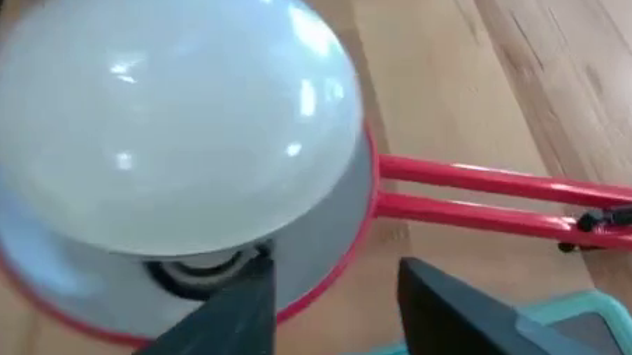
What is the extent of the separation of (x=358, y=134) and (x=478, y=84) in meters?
0.23

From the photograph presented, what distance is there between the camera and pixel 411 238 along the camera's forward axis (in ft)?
0.87

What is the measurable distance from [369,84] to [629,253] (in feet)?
0.62

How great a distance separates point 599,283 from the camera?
246mm

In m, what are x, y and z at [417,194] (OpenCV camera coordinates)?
(0.062, 0.011, 0.280)

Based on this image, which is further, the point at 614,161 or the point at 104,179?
the point at 614,161

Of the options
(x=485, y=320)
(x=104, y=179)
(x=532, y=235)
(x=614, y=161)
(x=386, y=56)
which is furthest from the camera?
(x=386, y=56)

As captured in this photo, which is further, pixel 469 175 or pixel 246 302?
pixel 469 175

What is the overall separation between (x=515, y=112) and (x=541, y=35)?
0.08m

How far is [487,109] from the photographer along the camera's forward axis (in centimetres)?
31.1

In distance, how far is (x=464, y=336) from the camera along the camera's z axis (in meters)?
0.07

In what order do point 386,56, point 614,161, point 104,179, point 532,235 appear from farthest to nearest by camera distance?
1. point 386,56
2. point 614,161
3. point 532,235
4. point 104,179

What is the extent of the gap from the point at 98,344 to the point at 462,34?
0.32 m

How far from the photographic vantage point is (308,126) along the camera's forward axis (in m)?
0.11

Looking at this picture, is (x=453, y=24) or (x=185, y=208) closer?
(x=185, y=208)

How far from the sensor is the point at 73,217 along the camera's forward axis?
9.9 cm

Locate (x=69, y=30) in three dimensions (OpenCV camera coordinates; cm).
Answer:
(-6.0, -3.5, 11.0)

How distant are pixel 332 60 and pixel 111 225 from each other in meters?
0.07

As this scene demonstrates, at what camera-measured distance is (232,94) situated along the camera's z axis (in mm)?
111

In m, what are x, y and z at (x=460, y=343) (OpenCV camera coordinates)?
(0.025, 0.028, 0.076)

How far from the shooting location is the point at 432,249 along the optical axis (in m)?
0.26

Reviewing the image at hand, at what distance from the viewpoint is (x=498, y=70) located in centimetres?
32.8

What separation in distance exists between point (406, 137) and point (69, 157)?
0.763ft
